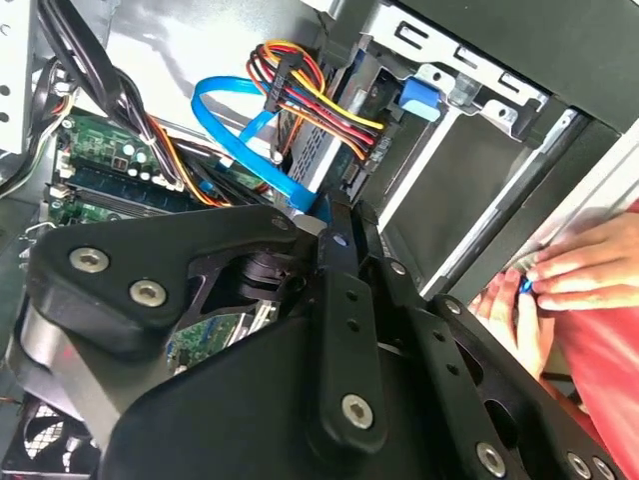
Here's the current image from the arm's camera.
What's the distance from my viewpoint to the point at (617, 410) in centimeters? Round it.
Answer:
about 57 cm
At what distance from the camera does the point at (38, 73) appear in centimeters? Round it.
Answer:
about 21 cm
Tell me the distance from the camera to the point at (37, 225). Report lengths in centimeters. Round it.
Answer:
about 31 cm
